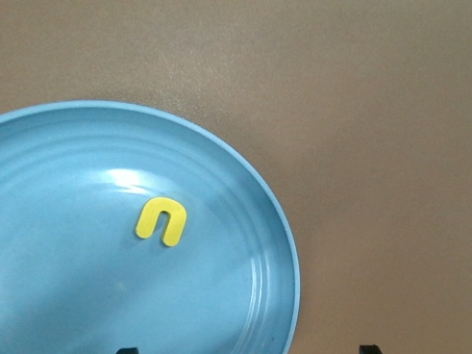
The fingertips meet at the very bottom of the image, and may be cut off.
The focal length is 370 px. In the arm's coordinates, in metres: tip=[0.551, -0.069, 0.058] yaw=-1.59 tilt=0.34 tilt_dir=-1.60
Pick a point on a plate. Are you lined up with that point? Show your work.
Plate: pixel (253, 300)
Going straight down, the gripper lands at: (223, 308)
Offset right in the picture: about 0.018 m
Offset up in the picture: about 0.003 m
Picture right, in the arm's axes = (cos(yaw), sin(yaw)) = (cos(-1.59), sin(-1.59)) = (-0.019, -1.000)
Picture up, in the arm's axes = (-sin(yaw), cos(yaw)) = (1.000, -0.019)
Move = offset right * picture right + offset up * picture up = 0.018 * (-0.019, -1.000) + 0.003 * (1.000, -0.019) = (0.003, -0.018) m
New position = tip + move = (0.551, -0.069) + (0.003, -0.018) = (0.554, -0.087) m
Length of the move = sqrt(0.003^2 + (-0.018)^2) = 0.018 m
Lined up (within 0.02 m)? 0.018 < 0.02, so yes
